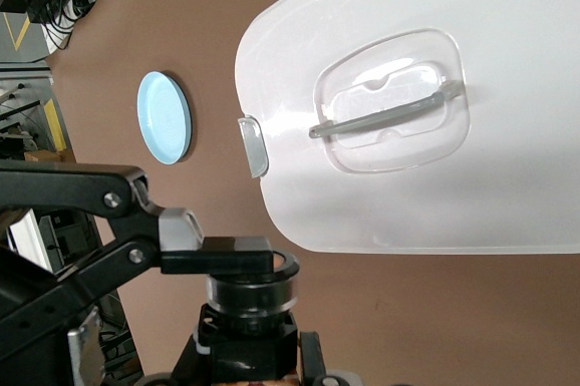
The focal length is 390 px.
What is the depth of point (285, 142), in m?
0.385
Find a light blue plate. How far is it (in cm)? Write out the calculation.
Position in the image: (162, 104)
Edge pixels: (156, 72), (172, 162)
Size in pixels = sqrt((172 - 156)**2 + (162 - 72)**2) = 91 px
Actual size ~ 18.2 cm
Distance from the camera = focal length * actual size / size in pixels = 390 * 18.2 / 91 = 78.0 cm
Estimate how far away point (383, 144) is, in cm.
31.5
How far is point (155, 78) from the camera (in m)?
0.780
